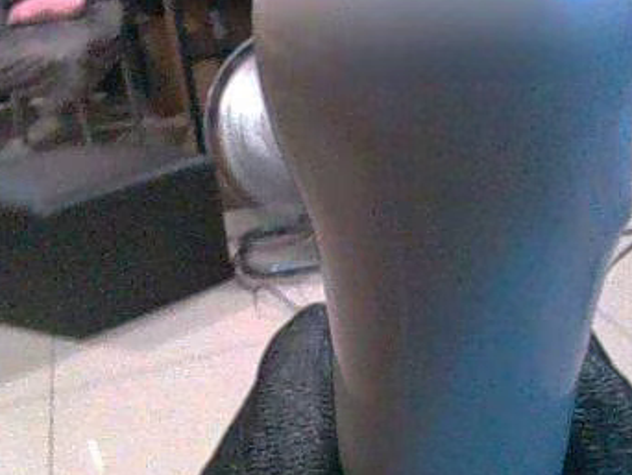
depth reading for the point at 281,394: 0.07 metres
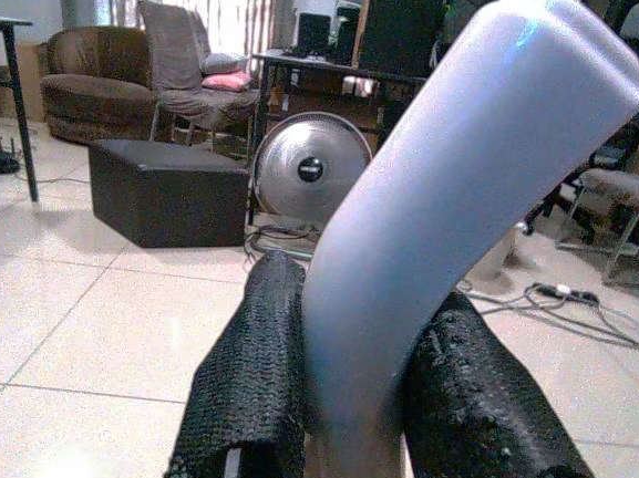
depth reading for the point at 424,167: 0.06 metres
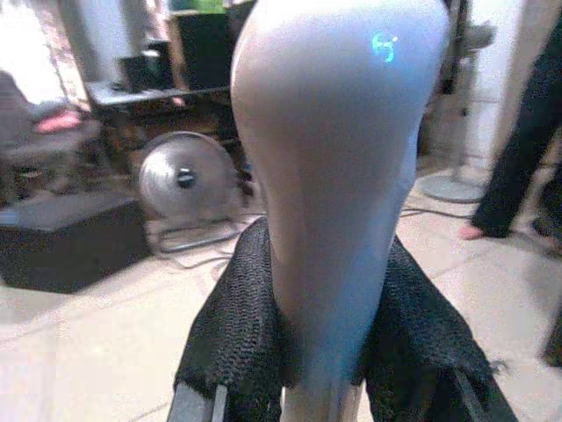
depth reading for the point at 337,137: 0.06 metres
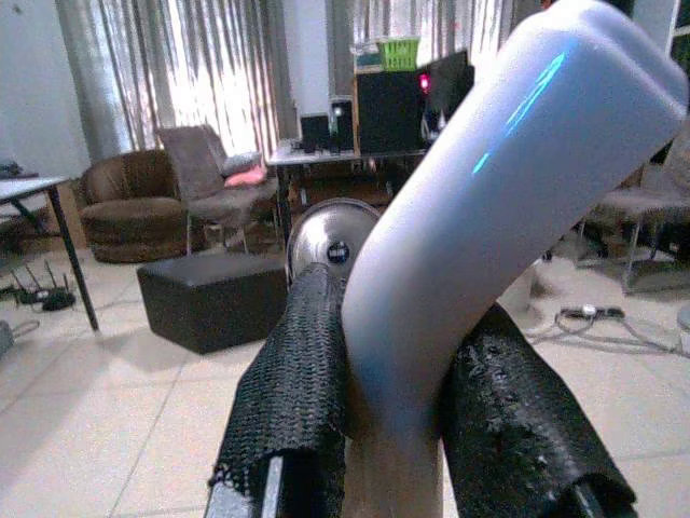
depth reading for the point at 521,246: 0.06 metres
